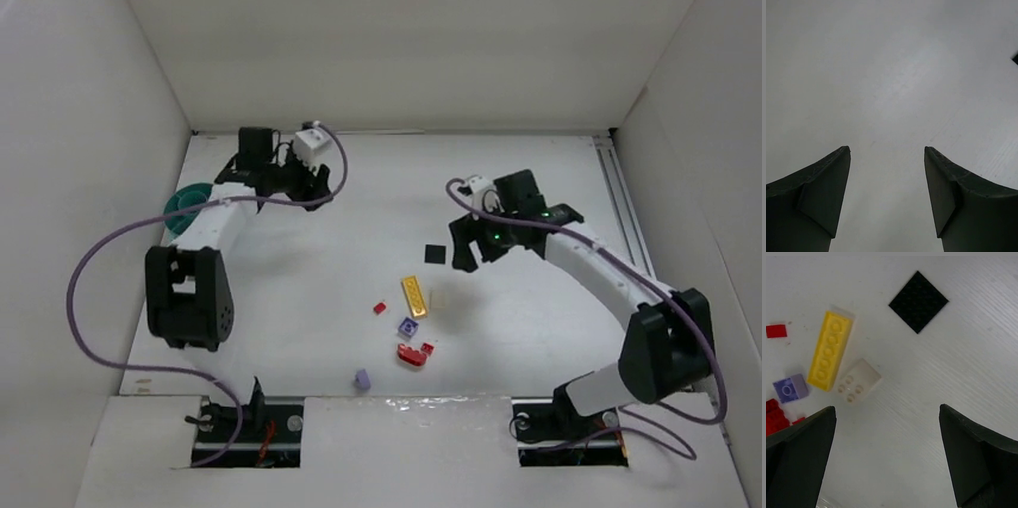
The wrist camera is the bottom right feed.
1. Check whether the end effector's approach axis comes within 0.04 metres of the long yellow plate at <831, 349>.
no
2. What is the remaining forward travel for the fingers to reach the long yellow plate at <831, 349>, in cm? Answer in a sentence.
The approach-axis offset between the TCP and the long yellow plate at <831, 349> is 11.3 centimetres.
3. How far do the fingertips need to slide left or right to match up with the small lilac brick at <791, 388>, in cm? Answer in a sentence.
The left/right gap between the gripper fingers and the small lilac brick at <791, 388> measures 12.8 centimetres to the left.
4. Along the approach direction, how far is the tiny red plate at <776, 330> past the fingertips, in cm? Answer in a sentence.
Along where the gripper points, the separation between its tips and the tiny red plate at <776, 330> is 14.2 centimetres.
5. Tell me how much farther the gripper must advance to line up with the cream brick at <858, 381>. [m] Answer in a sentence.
Depth-wise, along the approach, the cream brick at <858, 381> lies in front of the fingers by 0.080 metres.
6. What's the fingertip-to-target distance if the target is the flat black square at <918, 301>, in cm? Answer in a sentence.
The separation between the fingertips and the flat black square at <918, 301> measures 13.7 centimetres.
